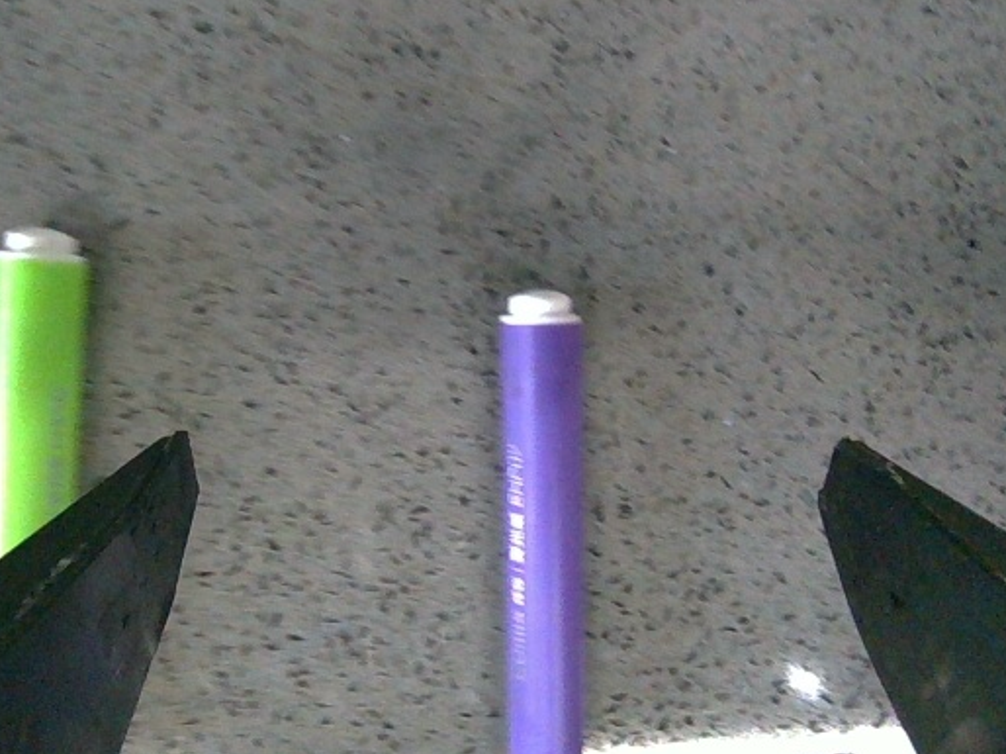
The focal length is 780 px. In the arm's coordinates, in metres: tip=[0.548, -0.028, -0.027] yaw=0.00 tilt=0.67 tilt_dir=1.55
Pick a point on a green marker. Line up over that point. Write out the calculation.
Green marker: at (38, 308)
Going straight down, the gripper lands at: (465, 450)
Gap right in the image ≈ -0.081 m
Gap up in the image ≈ 0.025 m
Image right, in the arm's axes = (cos(yaw), sin(yaw)) = (cos(0.00), sin(0.00)) = (1.000, 0.000)
Image up, in the arm's axes = (-sin(yaw), cos(yaw)) = (0.000, 1.000)
Move = gap right · image right + gap up · image up = -0.081 · (1.000, 0.000) + 0.025 · (0.000, 1.000) = (-0.081, 0.025) m
Goal = tip + move = (0.548, -0.028) + (-0.081, 0.025) = (0.467, -0.003) m
Distance to move = √((-0.081)² + 0.025²) = 0.085 m
Lined up to begin with (within 0.02 m)? 0.085 ≥ 0.02, so no
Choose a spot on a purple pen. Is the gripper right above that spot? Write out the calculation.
Purple pen: at (539, 343)
Going straight down, the gripper lands at: (465, 450)
Gap right in the image ≈ 0.013 m
Gap up in the image ≈ 0.021 m
Image right, in the arm's axes = (cos(yaw), sin(yaw)) = (cos(0.00), sin(0.00)) = (1.000, 0.000)
Image up, in the arm's axes = (-sin(yaw), cos(yaw)) = (0.000, 1.000)
Move = gap right · image right + gap up · image up = 0.013 · (1.000, 0.000) + 0.021 · (0.000, 1.000) = (0.013, 0.021) m
Goal = tip + move = (0.548, -0.028) + (0.013, 0.021) = (0.561, -0.007) m
Distance to move = √(0.013² + 0.021²) = 0.025 m
Lined up (within 0.02 m)? 0.025 ≥ 0.02, so no
